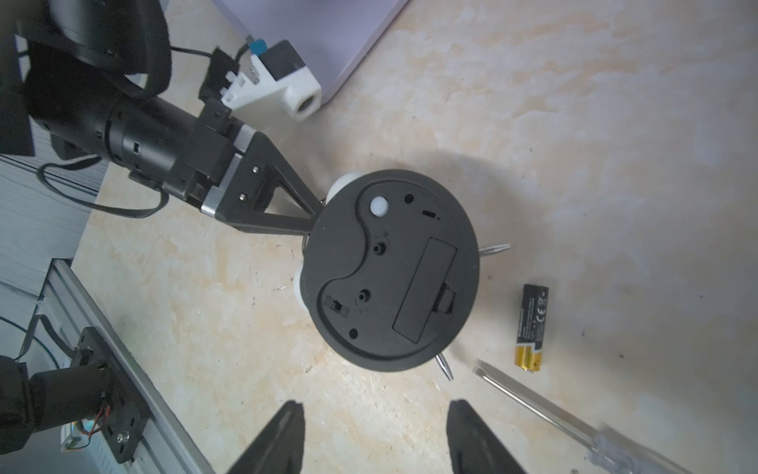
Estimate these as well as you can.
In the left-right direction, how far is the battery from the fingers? Roughly 0.093 meters to the right for the battery.
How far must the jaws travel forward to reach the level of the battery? Around 0.062 meters forward.
